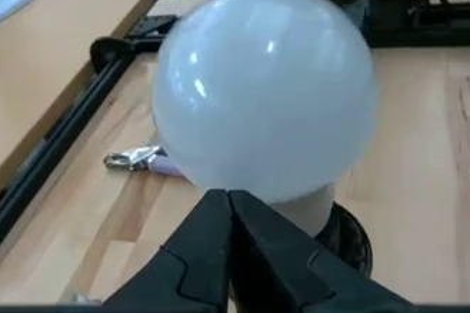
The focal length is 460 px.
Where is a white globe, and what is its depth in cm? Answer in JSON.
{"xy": [265, 80], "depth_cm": 11.3}
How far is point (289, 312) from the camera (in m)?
0.063
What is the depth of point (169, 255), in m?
0.071
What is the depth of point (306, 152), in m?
0.117
